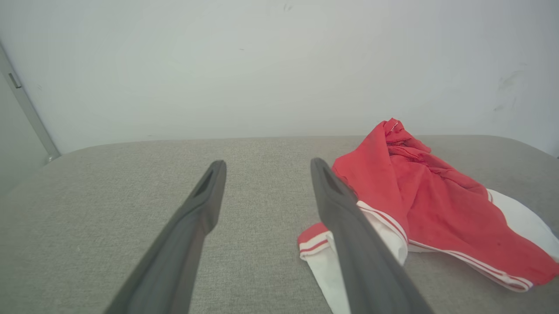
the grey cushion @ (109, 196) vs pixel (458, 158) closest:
the grey cushion @ (109, 196)
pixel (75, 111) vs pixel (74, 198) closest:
pixel (74, 198)
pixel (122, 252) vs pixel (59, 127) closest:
pixel (122, 252)
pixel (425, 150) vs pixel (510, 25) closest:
pixel (425, 150)
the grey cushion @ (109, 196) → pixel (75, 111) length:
42 centimeters
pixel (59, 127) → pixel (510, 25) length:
128 centimeters
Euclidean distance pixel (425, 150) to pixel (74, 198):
54 centimeters
